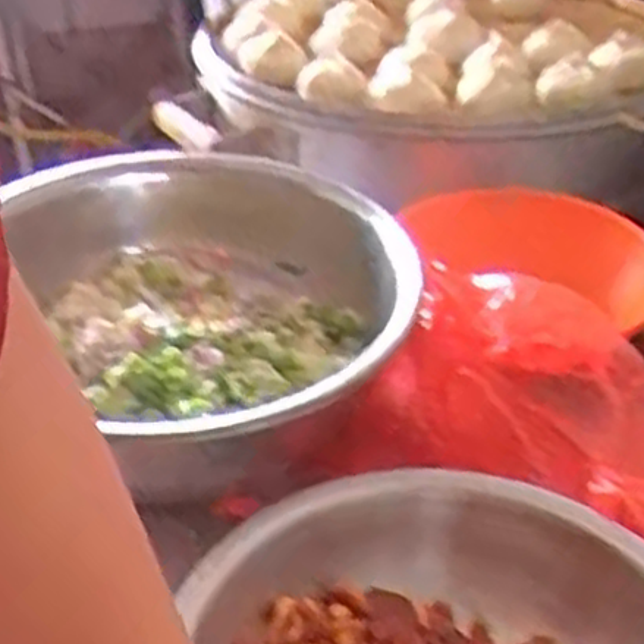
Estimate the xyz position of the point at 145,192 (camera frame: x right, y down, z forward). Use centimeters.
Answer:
(-15.5, -11.4, 87.5)

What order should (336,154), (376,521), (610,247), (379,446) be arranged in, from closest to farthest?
1. (376,521)
2. (379,446)
3. (610,247)
4. (336,154)

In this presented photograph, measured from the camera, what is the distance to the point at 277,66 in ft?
3.513

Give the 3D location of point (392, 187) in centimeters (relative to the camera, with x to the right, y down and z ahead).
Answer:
(6.5, -12.5, 93.1)

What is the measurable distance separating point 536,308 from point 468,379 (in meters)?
0.065

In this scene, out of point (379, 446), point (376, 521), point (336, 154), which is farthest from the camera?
point (336, 154)

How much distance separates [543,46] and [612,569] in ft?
2.166

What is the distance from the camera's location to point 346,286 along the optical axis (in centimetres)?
81.0

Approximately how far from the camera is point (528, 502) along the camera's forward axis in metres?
0.581

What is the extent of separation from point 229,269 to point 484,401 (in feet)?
0.921

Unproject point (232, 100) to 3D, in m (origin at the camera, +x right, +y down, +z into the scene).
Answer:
(-0.092, -0.226, 1.023)

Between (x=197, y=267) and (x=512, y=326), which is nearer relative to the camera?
(x=512, y=326)

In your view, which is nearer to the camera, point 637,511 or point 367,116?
point 637,511

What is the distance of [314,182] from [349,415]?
23.5 centimetres

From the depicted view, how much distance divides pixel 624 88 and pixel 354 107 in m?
0.295

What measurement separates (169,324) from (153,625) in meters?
0.479

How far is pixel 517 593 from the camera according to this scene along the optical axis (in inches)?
22.37

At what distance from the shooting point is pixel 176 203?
88.0 cm

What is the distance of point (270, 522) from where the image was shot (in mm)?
552

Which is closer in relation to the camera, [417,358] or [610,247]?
[417,358]

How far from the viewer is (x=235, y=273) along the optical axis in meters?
0.850

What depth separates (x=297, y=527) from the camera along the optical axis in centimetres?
54.3

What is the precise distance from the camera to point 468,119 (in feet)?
3.202
